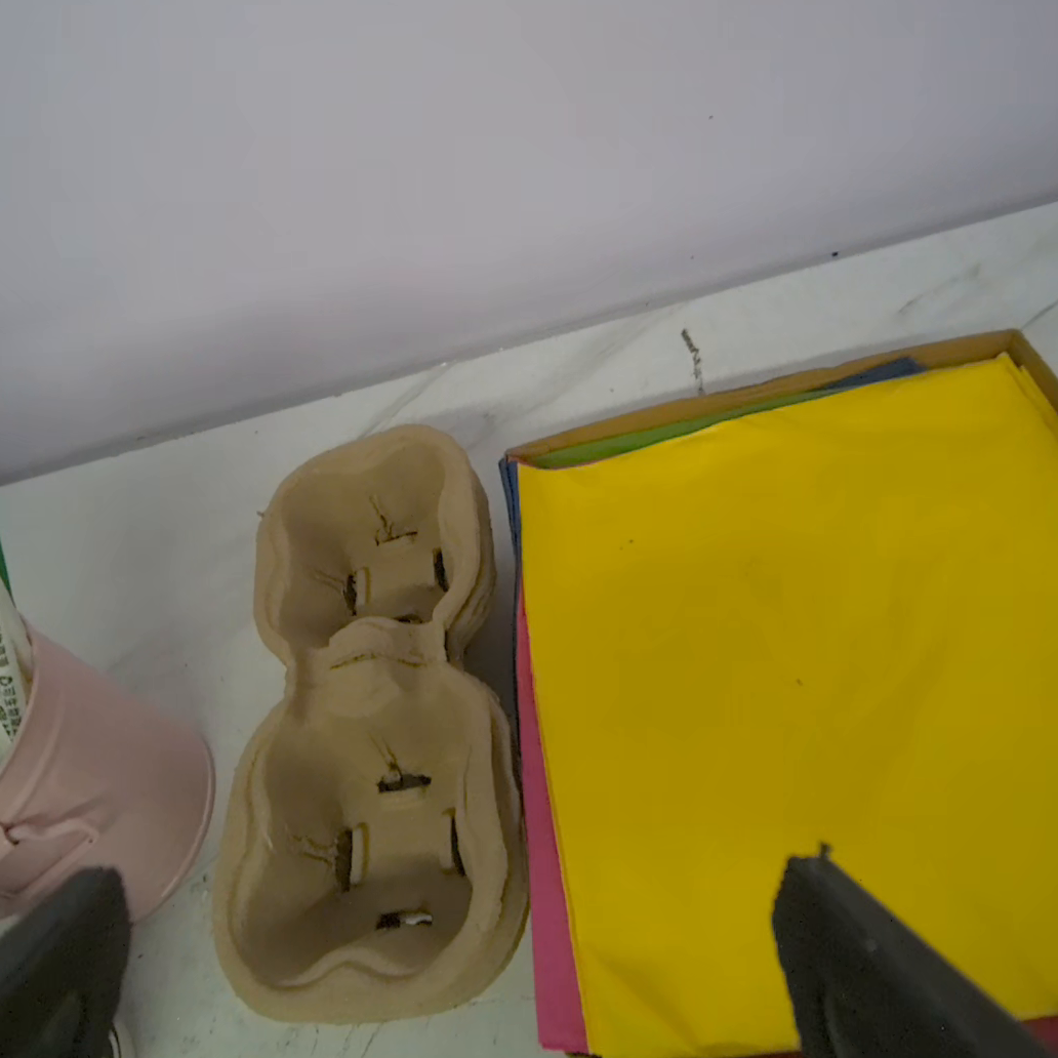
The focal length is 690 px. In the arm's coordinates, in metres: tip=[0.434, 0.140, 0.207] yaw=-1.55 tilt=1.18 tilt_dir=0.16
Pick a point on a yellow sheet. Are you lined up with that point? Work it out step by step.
Yellow sheet: at (868, 643)
Spot straight below the gripper: (594, 1014)
Error right in the image: about 0.102 m
Error up in the image: about 0.093 m
Image right, in the arm's axes = (cos(yaw), sin(yaw)) = (cos(-1.55), sin(-1.55)) = (0.021, -1.000)
Image up, in the arm's axes = (-sin(yaw), cos(yaw)) = (1.000, 0.021)
Move = error right * image right + error up * image up = 0.102 * (0.021, -1.000) + 0.093 * (1.000, 0.021) = (0.095, -0.100) m
Goal = tip + move = (0.434, 0.140) + (0.095, -0.100) = (0.529, 0.040) m
Length of the move = sqrt(0.095^2 + (-0.100)^2) = 0.138 m
Lined up (within 0.02 m)? 0.138 >= 0.02, so no
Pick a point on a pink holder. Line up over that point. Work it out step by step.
Pink holder: at (103, 784)
Spot straight below the gripper: (594, 1014)
Error right in the image: about -0.176 m
Error up in the image: about 0.070 m
Image right, in the arm's axes = (cos(yaw), sin(yaw)) = (cos(-1.55), sin(-1.55)) = (0.021, -1.000)
Image up, in the arm's axes = (-sin(yaw), cos(yaw)) = (1.000, 0.021)
Move = error right * image right + error up * image up = -0.176 * (0.021, -1.000) + 0.070 * (1.000, 0.021) = (0.066, 0.177) m
Goal = tip + move = (0.434, 0.140) + (0.066, 0.177) = (0.500, 0.317) m
Length of the move = sqrt(0.066^2 + 0.177^2) = 0.189 m
Lined up to begin with (within 0.02 m)? 0.189 >= 0.02, so no
